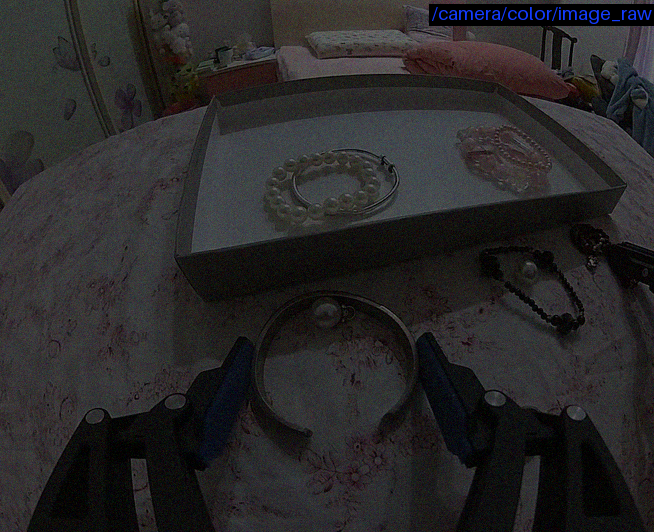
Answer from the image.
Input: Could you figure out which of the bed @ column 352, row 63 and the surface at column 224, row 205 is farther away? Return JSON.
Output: {"value": "bed @ column 352, row 63"}
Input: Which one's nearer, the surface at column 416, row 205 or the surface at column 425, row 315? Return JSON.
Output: {"value": "surface at column 425, row 315"}
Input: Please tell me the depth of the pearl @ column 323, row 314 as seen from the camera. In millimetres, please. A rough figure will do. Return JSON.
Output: {"value_mm": 129}
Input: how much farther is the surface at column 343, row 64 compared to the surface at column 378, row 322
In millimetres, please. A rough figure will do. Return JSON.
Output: {"value_mm": 1173}
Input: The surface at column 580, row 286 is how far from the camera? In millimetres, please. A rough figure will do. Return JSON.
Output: {"value_mm": 134}
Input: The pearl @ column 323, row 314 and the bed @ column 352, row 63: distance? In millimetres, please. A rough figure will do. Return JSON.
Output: {"value_mm": 1603}
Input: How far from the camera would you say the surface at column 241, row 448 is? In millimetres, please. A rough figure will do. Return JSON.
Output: {"value_mm": 98}
